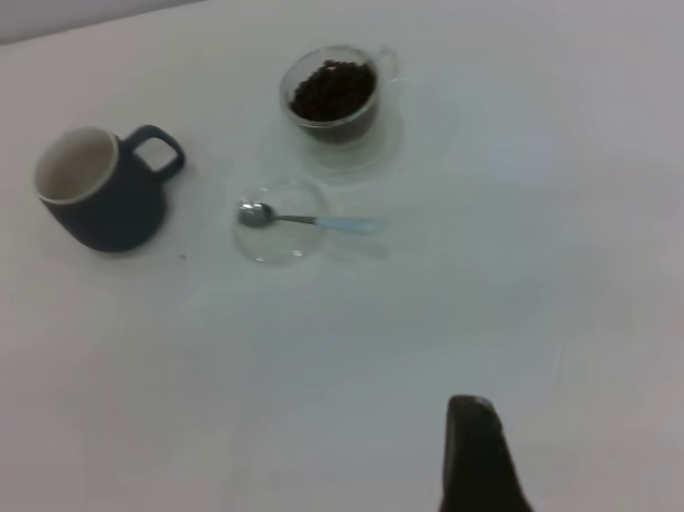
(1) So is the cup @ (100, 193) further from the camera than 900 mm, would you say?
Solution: Nope
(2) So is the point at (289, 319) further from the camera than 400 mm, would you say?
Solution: Yep
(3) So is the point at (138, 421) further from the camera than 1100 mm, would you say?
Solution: Nope
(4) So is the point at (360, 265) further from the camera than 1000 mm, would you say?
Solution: Nope
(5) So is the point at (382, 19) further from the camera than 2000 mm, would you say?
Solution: Nope
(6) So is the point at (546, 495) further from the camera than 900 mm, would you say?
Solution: Nope
